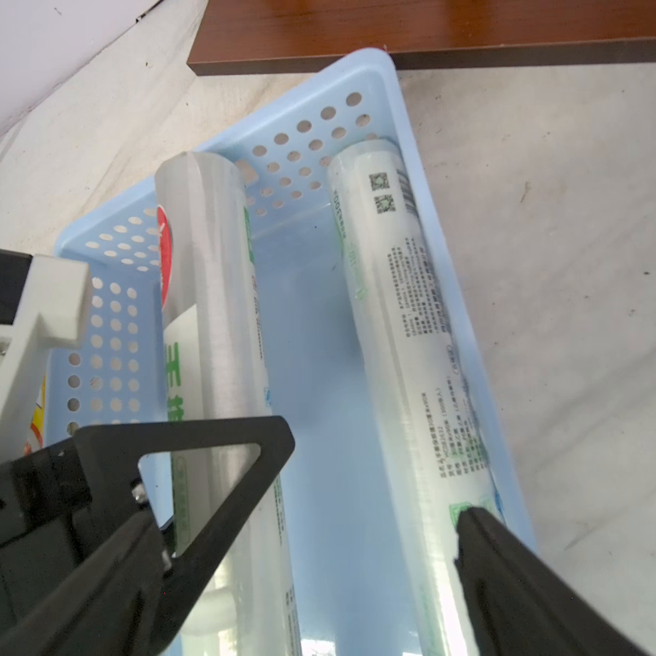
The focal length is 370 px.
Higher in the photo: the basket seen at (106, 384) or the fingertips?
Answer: The basket seen at (106, 384) is higher in the photo.
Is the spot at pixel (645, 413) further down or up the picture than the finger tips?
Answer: The spot at pixel (645, 413) is further up in the picture.
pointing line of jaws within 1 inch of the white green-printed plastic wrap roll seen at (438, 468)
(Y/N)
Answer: N.
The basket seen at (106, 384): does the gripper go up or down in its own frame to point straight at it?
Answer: In the end effector's frame, the vertical direction toward the basket seen at (106, 384) is down.
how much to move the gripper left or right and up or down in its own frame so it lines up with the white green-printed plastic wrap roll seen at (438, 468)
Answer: The sideways and vertical offset from the gripper's axis to the white green-printed plastic wrap roll seen at (438, 468) is 2.3 inches right and 1.5 inches down.
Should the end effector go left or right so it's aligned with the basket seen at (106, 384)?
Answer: In this image, the basket sits on the gripper's left.
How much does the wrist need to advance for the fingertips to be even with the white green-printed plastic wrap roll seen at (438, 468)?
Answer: Measured along the approach axis, the fingertips are short of the white green-printed plastic wrap roll seen at (438, 468) by 2.2 inches.
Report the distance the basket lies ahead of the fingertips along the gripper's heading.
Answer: The axial distance from the jaws to the basket is 6.3 inches.
